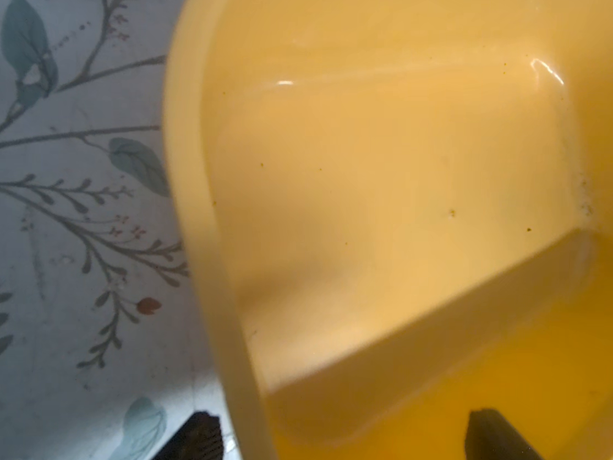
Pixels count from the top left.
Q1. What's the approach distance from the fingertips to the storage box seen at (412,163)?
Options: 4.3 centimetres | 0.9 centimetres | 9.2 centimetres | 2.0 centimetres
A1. 9.2 centimetres

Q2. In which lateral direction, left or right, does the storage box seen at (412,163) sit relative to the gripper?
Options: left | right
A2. right

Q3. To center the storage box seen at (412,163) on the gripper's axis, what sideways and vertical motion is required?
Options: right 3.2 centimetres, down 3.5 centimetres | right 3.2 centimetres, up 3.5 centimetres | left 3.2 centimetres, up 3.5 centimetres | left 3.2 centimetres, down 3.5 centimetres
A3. right 3.2 centimetres, up 3.5 centimetres

